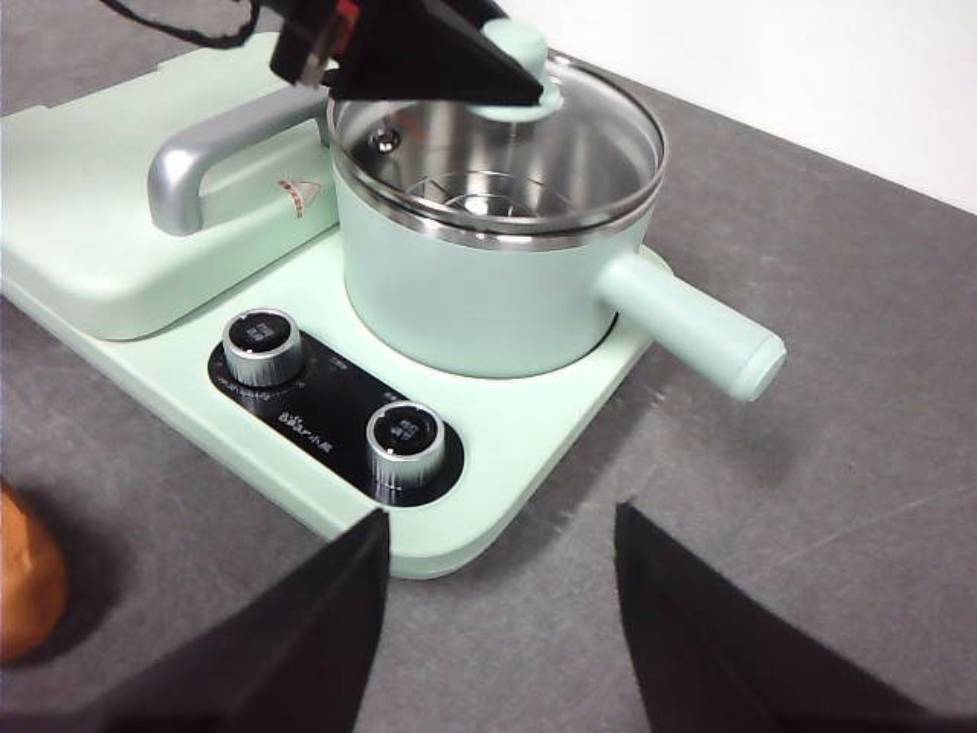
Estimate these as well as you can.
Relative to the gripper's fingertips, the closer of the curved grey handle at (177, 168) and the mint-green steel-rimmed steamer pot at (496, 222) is the mint-green steel-rimmed steamer pot.
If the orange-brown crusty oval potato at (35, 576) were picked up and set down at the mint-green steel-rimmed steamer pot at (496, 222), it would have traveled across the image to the right.
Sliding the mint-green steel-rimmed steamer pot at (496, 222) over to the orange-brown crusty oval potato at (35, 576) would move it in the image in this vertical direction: down.
